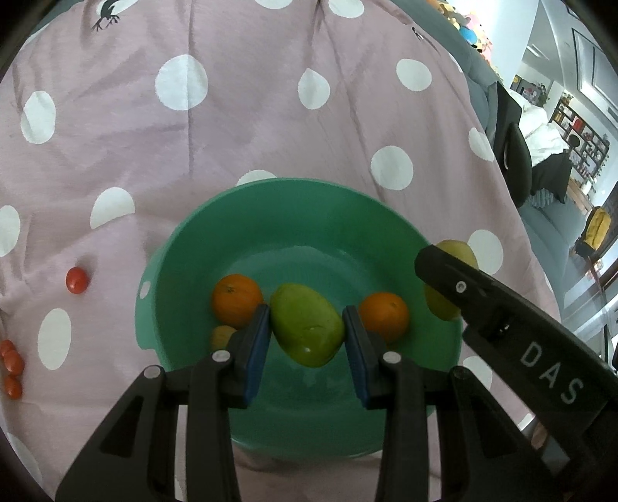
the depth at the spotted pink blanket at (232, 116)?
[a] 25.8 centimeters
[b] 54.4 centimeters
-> [a]
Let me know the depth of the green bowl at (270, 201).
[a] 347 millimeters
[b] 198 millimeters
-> [b]
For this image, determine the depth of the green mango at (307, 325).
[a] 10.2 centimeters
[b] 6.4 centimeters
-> [a]
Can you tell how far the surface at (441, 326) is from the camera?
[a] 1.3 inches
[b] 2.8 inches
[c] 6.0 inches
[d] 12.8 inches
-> [c]
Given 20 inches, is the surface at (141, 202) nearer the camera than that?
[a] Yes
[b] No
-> [a]
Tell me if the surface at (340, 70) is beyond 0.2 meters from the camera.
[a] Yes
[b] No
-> [a]
